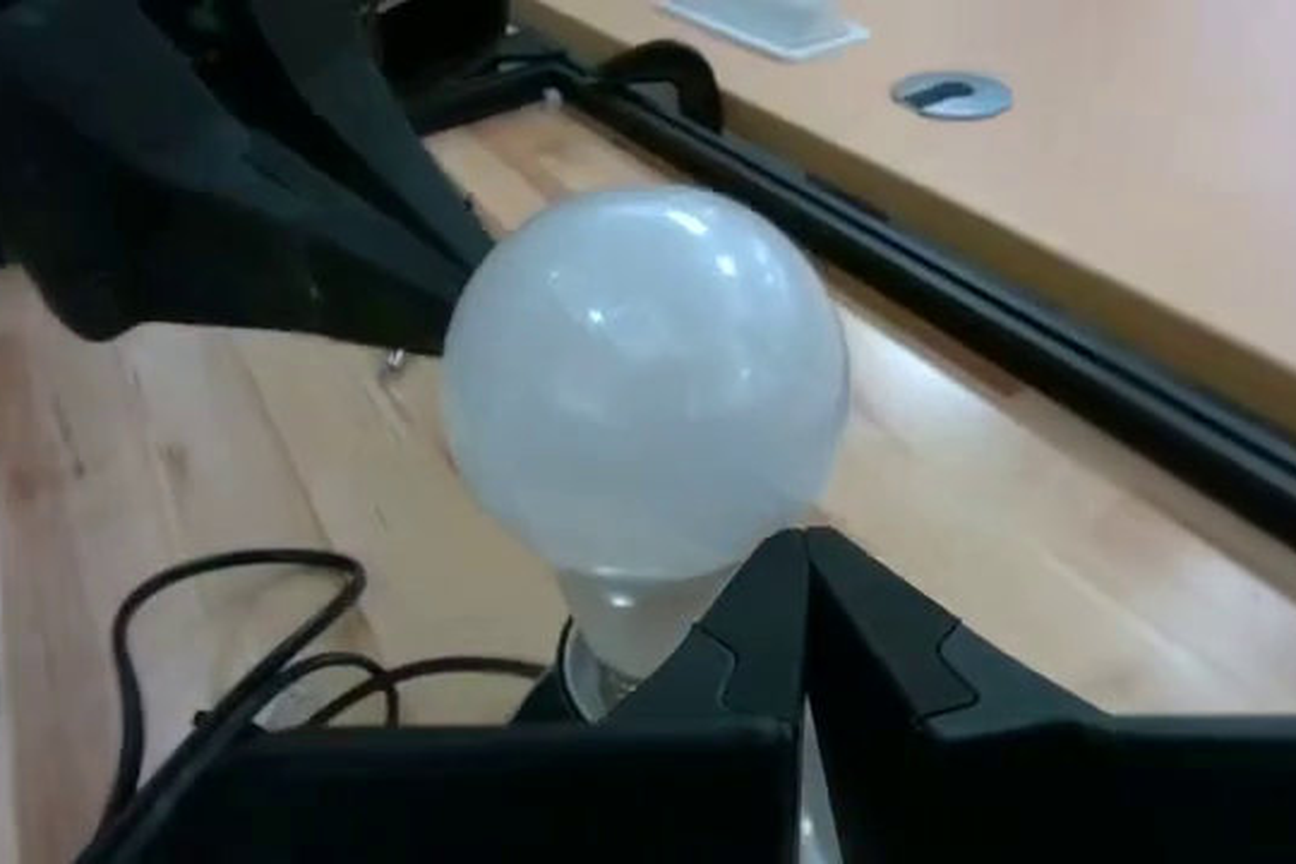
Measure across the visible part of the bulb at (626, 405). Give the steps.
True span ≈ 5.7 cm
Opposite edges: (506, 526), (789, 243)
Span in pixels = √((789 − 506)² + (526 − 243)²) = 400 px
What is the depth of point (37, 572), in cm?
25.8
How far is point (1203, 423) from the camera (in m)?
0.266
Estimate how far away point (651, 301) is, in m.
0.100
